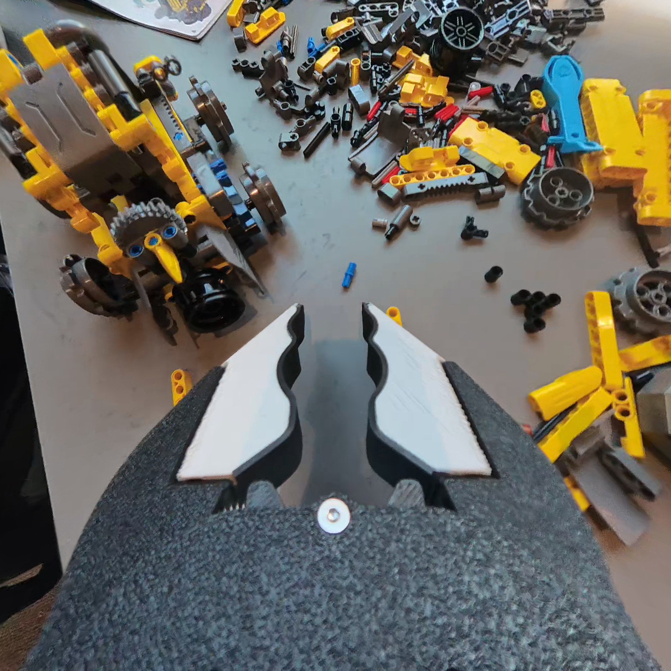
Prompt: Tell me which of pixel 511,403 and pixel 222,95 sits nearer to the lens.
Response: pixel 511,403

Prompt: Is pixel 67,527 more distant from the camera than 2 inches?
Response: yes

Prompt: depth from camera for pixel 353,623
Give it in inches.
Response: 1.6 inches

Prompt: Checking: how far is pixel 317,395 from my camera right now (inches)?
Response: 6.5 inches

